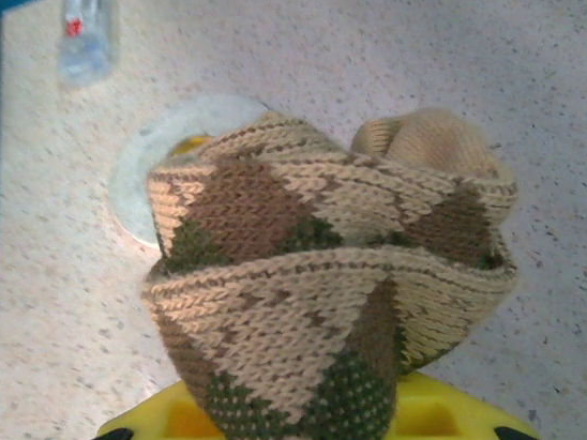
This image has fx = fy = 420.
Of the spot at (107, 288) and the spot at (171, 24), the lower depth value goes to the spot at (107, 288).
In this image, the depth of the spot at (49, 412) is roughly 0.224 metres.
Taking depth into account, the spot at (107, 288) and the spot at (443, 304) are 0.237 metres apart.
The camera depth at the spot at (460, 425) is 0.061 metres.
In camera coordinates, the spot at (484, 210) has a depth of 0.061 metres.
